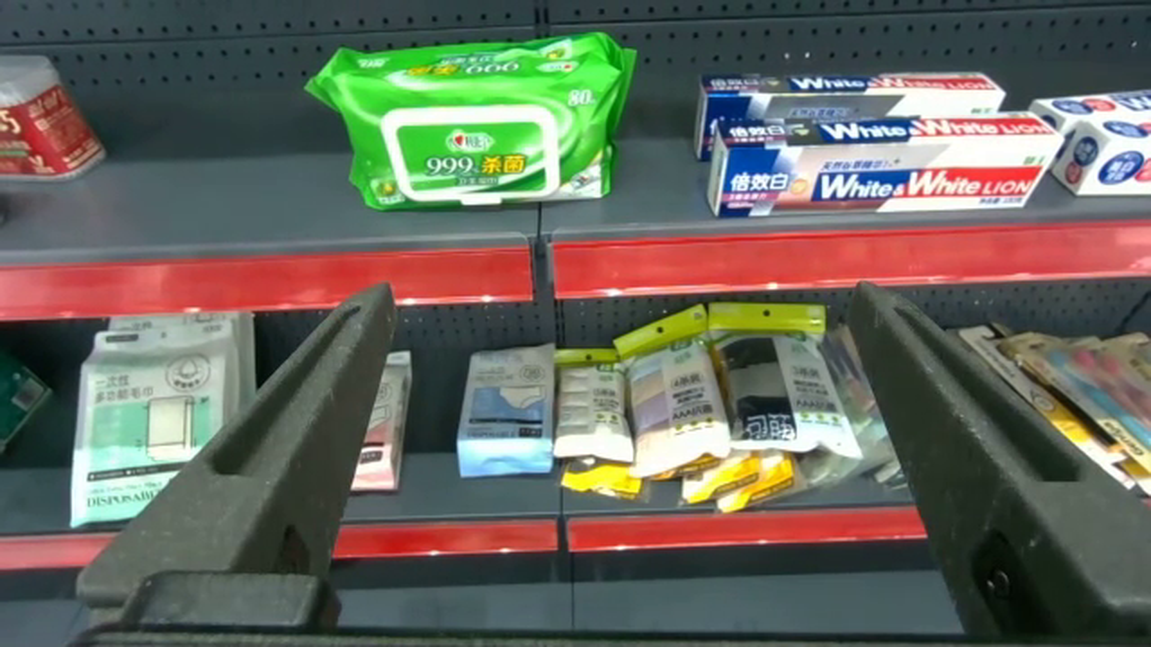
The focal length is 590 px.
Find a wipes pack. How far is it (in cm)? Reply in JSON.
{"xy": [472, 123], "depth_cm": 38.8}
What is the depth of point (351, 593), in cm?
101.1
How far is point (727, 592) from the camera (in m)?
0.979
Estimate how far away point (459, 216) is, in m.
0.446
